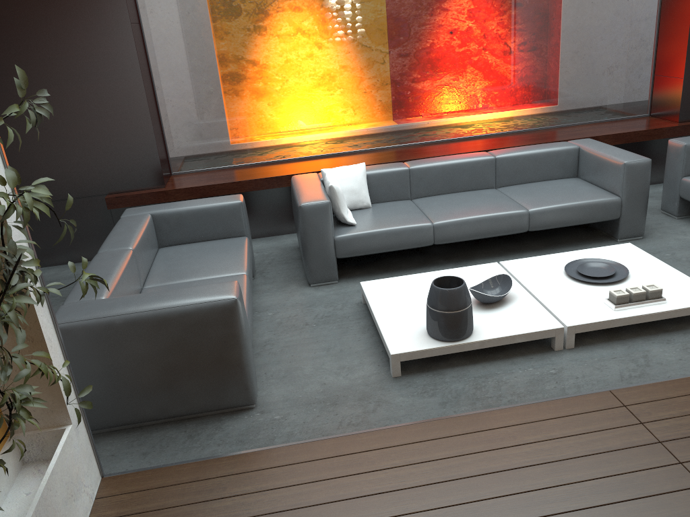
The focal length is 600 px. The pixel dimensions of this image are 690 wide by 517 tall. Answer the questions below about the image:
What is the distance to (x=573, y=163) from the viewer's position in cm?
521

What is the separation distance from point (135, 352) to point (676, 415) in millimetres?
2590

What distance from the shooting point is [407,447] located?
2758mm

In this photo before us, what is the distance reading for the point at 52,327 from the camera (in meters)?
2.45

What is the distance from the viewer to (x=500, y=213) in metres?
4.55

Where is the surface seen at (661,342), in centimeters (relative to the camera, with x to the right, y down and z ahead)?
(180, 48, 340)

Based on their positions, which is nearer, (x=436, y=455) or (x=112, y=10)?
(x=436, y=455)

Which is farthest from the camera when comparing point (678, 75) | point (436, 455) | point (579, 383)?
point (678, 75)

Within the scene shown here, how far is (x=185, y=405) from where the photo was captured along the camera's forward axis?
3.08m

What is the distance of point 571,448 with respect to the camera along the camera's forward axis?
8.71ft

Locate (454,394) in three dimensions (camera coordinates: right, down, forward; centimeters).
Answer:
(57, 71, 312)

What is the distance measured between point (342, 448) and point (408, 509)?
1.57 ft

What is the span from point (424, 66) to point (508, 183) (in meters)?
1.50

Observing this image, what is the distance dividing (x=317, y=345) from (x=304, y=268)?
0.97 m

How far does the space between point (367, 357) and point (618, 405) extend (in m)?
1.36

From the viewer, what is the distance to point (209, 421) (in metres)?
3.10

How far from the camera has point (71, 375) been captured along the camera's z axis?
101 inches

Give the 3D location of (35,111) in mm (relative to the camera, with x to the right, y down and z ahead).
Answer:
(-1068, -508, 2062)

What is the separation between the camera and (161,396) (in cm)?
303

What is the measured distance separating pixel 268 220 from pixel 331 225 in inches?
55.6

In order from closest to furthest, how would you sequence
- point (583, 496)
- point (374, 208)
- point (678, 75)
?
point (583, 496) → point (374, 208) → point (678, 75)

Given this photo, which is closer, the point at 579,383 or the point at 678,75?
the point at 579,383

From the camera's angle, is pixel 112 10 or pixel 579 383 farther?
pixel 112 10
